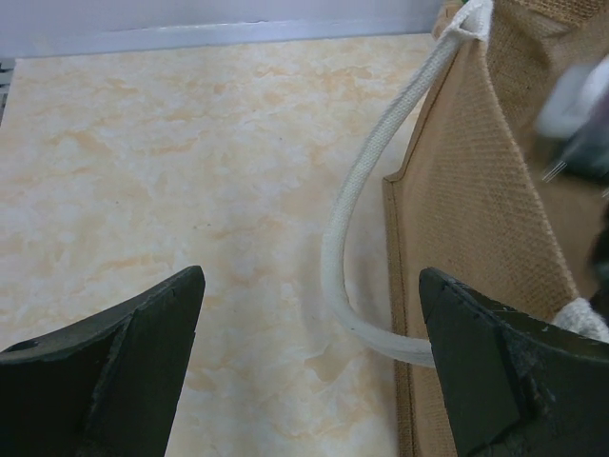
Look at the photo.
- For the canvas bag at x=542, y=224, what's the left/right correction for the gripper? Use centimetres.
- right: 7.7 cm
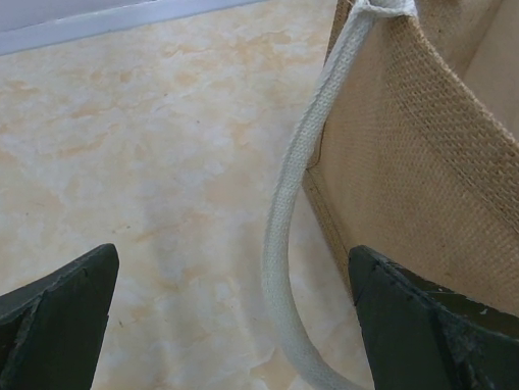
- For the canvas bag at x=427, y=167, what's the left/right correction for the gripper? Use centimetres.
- right: 7.5 cm
